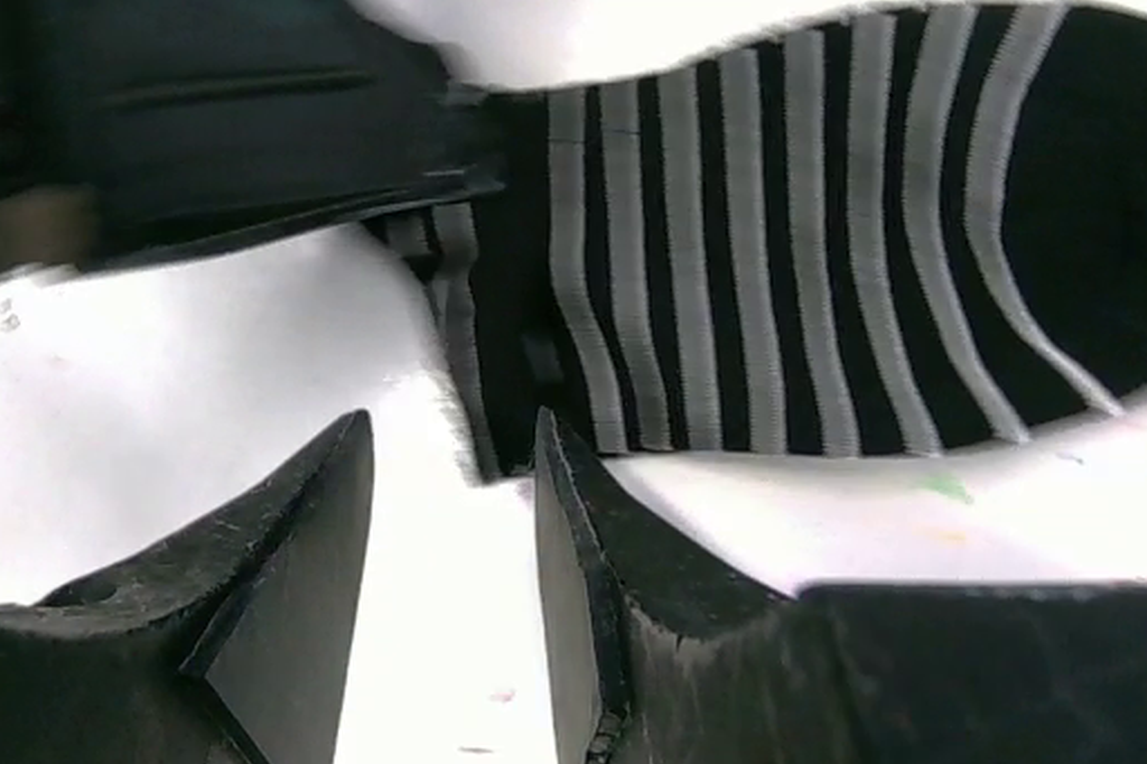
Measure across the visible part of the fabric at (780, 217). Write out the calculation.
Physical size ≈ 8.0 cm
Opposite edges: (771, 39), (792, 450)
Size in pixels = sqrt((792 - 771)^2 + (450 - 39)^2) = 412 px
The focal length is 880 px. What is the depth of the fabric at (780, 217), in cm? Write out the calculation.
Distance = focal length * physical size / size in pixels = 880 * 8.0 / 412 = 17.1 cm
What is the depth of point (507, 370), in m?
0.185
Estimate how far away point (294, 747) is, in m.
0.095
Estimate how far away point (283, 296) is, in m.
0.207
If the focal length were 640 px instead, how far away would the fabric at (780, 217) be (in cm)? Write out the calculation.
Distance = focal length * physical size / size in pixels = 640 * 8.0 / 412 = 12.4 cm
